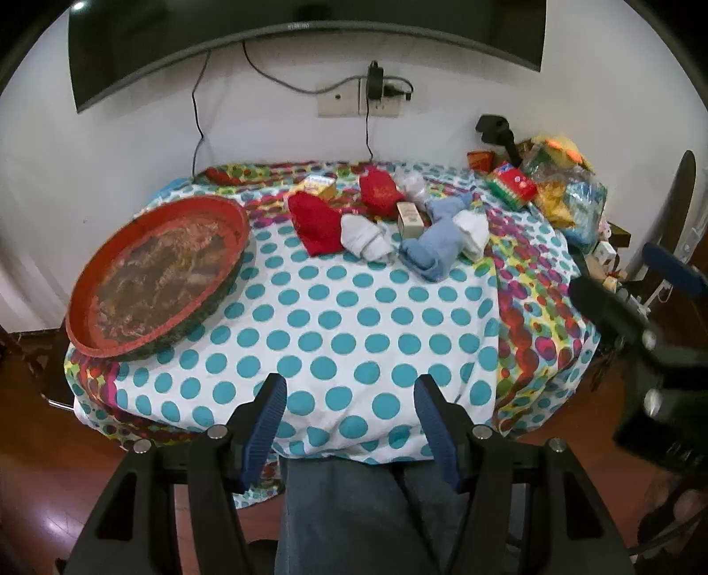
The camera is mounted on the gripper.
> Of the beige box at pixel 409,220 and the dotted cloth at pixel 355,335, which sits deeper in the scene?
beige box
> wondering how long the white sock at pixel 365,236 is
Give it in inches. Just the number.
3
> How wide does the white sock at pixel 365,236 measure, in inches? Just the number.
2
> I'd like to know which is nearer the camera: the blue sock at pixel 432,248 or the yellow box at pixel 318,185.
blue sock
